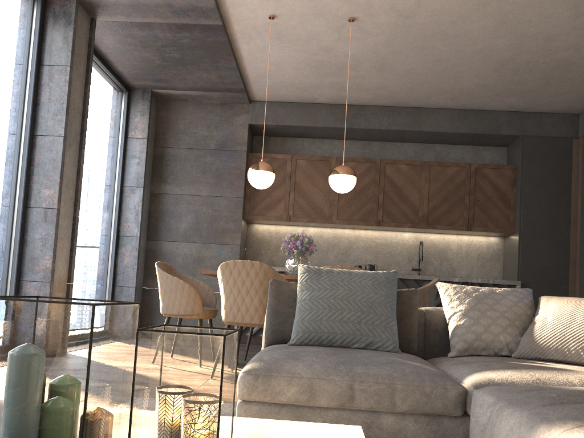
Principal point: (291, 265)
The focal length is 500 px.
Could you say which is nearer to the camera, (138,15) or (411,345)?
(411,345)

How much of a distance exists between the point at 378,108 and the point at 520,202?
210cm

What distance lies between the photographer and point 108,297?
592cm

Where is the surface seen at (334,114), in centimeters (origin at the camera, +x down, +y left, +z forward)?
(-189, -53, 633)

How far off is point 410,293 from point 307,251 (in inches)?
70.9

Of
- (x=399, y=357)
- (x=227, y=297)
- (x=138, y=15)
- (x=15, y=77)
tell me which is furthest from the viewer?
(x=138, y=15)

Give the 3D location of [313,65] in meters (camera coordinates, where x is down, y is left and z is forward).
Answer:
(-2.11, -0.23, 5.32)

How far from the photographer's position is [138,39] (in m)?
4.90

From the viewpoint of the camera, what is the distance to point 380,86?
5.76 m

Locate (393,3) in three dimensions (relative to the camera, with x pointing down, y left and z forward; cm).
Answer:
(-215, -83, 413)

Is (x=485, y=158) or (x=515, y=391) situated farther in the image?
(x=485, y=158)

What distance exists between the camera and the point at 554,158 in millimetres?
6141

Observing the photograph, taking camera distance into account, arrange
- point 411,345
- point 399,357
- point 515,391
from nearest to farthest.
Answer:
1. point 515,391
2. point 399,357
3. point 411,345

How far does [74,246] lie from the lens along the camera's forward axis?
443 cm

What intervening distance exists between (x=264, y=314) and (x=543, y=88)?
4.27 meters

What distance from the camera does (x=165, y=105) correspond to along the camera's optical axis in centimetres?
644

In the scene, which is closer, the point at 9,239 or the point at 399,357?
the point at 399,357

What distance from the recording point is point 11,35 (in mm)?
3862

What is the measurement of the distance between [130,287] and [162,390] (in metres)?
5.42

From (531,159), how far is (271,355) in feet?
17.5

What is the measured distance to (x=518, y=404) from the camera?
1.46 meters

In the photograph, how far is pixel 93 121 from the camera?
5.31 metres

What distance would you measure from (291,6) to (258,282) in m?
2.46
